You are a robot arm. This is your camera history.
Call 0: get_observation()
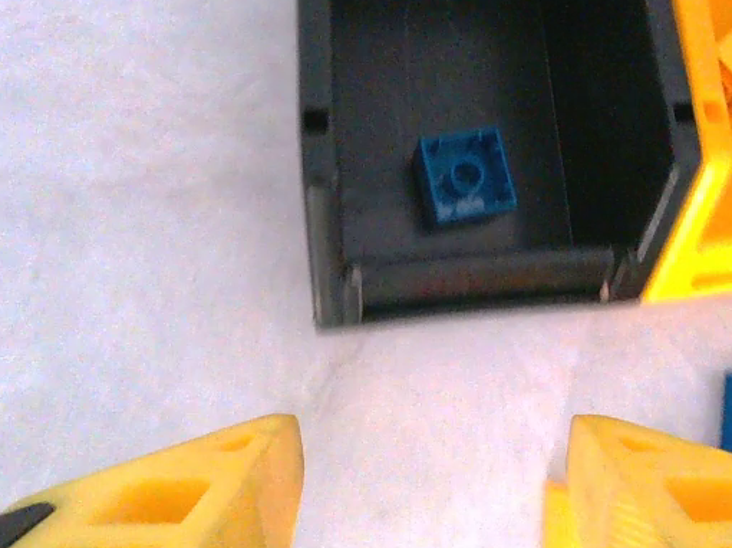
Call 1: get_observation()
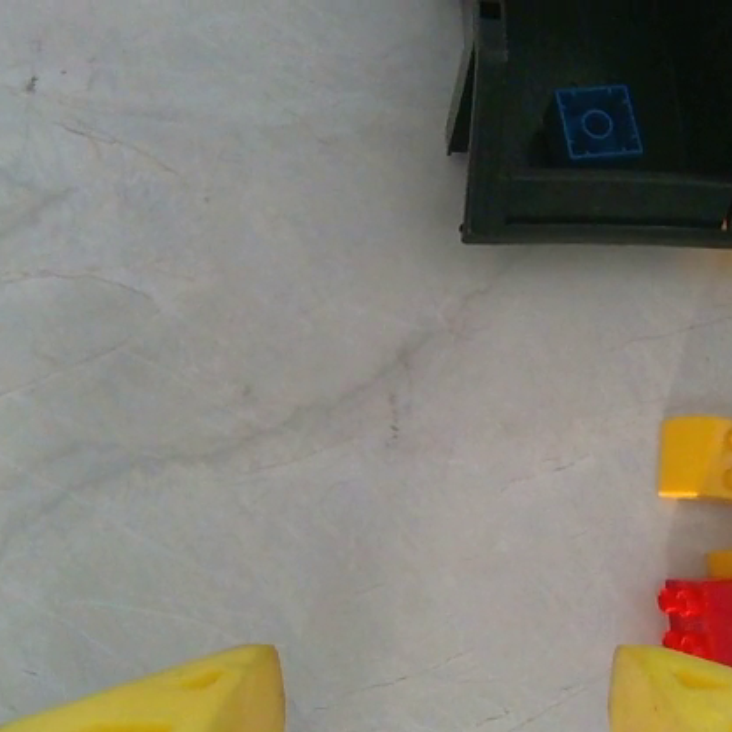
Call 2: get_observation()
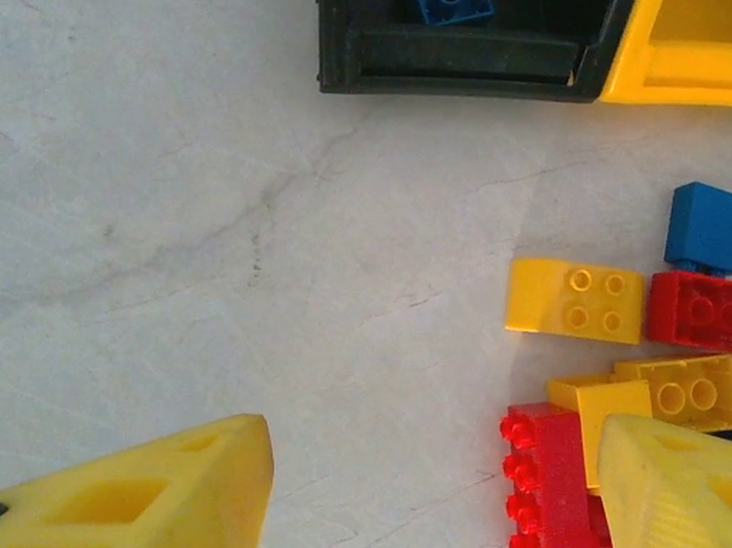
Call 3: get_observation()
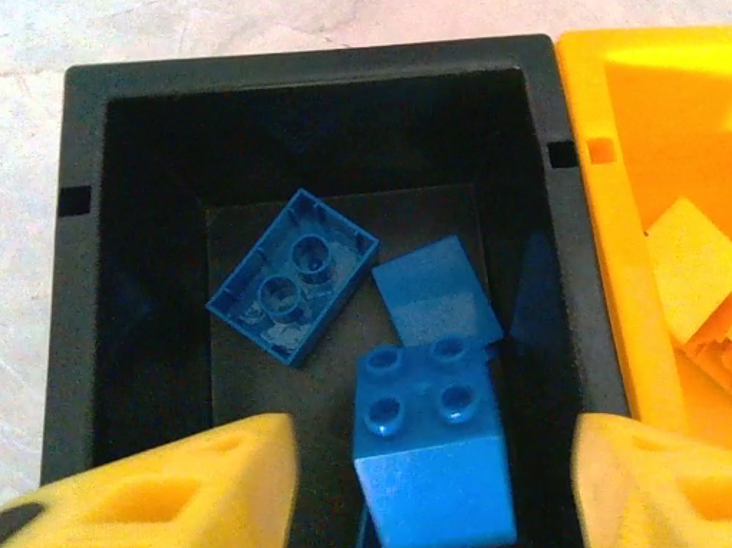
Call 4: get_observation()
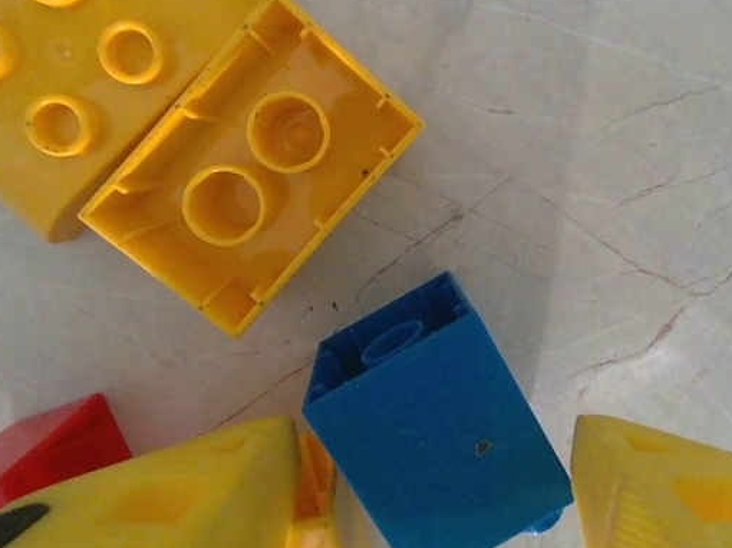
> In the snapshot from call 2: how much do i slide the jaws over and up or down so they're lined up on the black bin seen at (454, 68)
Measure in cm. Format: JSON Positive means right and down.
{"right_cm": 0.9, "down_cm": -3.2}
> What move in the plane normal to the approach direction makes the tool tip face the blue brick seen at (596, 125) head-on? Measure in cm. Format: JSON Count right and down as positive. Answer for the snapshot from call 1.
{"right_cm": 6.5, "down_cm": -5.9}
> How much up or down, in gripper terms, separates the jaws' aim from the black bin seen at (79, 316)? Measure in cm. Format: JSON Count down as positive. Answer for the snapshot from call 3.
{"down_cm": -0.6}
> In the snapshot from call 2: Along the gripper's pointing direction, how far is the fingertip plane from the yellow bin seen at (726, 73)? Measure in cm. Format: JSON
{"estimate_cm": 18.7}
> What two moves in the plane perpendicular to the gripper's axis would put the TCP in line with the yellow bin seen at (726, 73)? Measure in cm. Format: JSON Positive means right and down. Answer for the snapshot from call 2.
{"right_cm": 13.2, "down_cm": -2.7}
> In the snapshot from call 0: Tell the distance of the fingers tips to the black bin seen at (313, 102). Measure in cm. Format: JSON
{"estimate_cm": 9.8}
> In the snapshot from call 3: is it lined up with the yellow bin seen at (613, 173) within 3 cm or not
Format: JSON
{"estimate": false}
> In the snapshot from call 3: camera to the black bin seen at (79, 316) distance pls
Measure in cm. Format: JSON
{"estimate_cm": 11.6}
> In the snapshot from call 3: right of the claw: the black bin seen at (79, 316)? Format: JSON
{"estimate": false}
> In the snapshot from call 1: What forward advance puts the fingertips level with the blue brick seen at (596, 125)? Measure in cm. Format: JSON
{"estimate_cm": 24.5}
